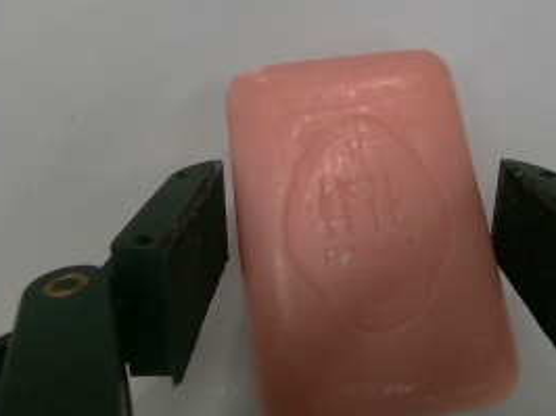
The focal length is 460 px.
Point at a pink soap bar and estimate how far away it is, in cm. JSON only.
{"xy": [383, 339], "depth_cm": 8.8}
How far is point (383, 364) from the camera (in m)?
0.087
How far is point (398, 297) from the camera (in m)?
0.089
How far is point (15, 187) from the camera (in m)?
0.119
